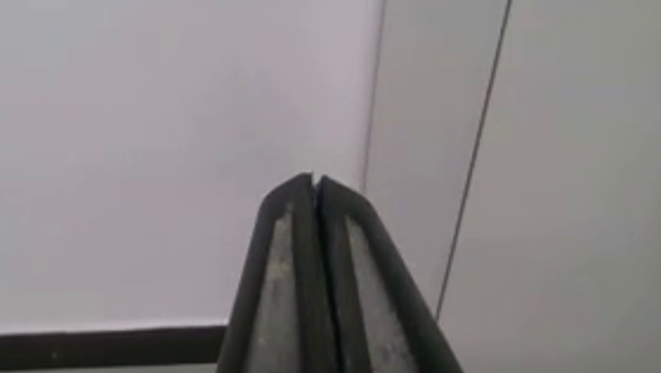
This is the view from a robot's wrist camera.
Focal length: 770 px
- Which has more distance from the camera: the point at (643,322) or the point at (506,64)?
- The farther one is the point at (643,322).
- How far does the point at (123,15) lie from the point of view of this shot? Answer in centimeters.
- Depth: 67.0 cm.
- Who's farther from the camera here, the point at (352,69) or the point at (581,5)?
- The point at (352,69) is farther.
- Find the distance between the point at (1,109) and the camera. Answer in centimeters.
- The point at (1,109) sits about 70.2 cm away.
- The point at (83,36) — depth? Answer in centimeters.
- About 67.5 cm from the camera.
